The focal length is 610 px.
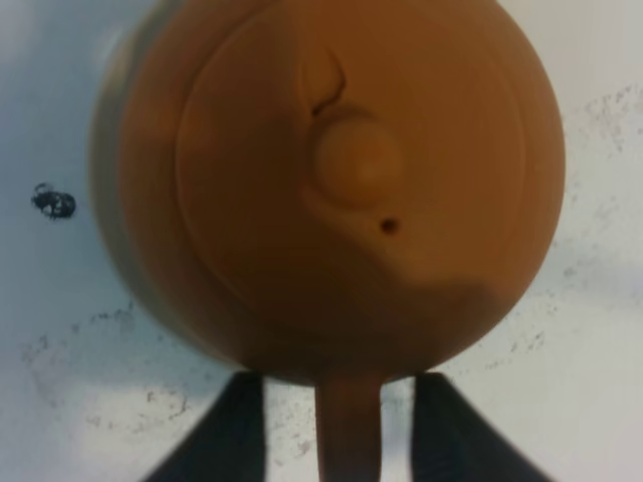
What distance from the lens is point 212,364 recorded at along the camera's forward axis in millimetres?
162

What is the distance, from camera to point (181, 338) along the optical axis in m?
0.160

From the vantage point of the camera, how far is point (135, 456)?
0.162 metres

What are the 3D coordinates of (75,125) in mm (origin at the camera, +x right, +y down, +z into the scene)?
(-62, -28, 157)

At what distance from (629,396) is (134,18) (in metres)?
0.170

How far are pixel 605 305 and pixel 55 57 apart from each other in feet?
0.532

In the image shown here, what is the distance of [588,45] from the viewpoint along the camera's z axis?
17.2cm

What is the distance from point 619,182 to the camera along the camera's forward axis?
0.567 ft

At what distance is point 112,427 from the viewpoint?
161mm

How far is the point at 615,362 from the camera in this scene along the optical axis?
6.91 inches

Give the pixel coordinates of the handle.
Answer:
(349, 433)

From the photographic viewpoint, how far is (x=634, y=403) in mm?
176

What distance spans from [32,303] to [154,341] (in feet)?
0.106

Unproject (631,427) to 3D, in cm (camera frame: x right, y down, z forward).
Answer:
(8.9, 5.5, 17.6)
